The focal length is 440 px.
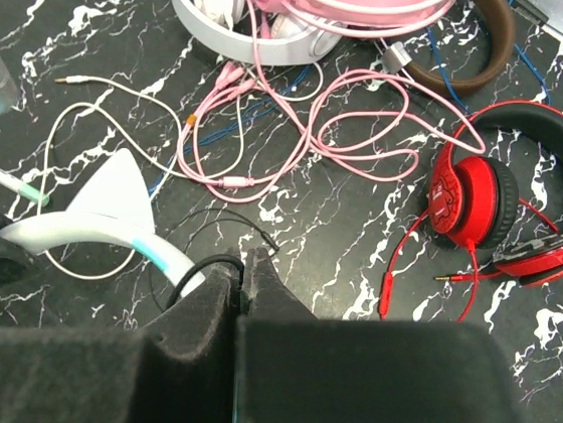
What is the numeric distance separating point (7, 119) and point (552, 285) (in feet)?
1.993

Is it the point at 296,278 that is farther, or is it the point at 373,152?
the point at 373,152

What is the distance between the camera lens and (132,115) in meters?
0.471

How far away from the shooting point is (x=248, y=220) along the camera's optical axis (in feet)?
1.493

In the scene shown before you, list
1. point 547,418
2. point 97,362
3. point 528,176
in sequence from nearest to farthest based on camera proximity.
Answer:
point 97,362 → point 547,418 → point 528,176

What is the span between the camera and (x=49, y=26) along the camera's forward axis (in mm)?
488

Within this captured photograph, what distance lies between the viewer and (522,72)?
1.673 ft

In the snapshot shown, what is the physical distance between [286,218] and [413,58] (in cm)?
24.1

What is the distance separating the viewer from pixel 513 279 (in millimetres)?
458

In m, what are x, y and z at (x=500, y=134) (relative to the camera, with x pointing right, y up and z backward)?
(0.244, 0.086, -0.492)

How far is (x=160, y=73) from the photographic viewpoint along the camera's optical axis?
483 mm

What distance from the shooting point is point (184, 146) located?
1.531ft

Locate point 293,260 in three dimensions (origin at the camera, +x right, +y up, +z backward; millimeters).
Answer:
(11, -50, -449)

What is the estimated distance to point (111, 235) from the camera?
20.7 cm

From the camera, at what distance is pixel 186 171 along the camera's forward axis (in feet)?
1.473

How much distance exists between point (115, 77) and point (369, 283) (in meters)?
0.357

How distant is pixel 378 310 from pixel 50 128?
1.303ft

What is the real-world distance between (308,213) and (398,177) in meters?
0.104

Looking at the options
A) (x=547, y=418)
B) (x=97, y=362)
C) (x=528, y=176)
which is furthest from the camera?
(x=528, y=176)

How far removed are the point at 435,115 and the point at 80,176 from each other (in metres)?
0.394

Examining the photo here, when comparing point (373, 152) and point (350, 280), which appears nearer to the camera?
point (350, 280)

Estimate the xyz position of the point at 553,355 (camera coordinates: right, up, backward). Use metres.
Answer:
(0.273, -0.144, -0.445)
